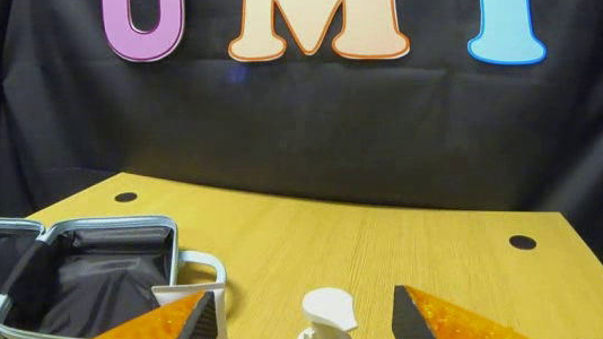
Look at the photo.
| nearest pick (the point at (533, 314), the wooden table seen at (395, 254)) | The point at (533, 314) |
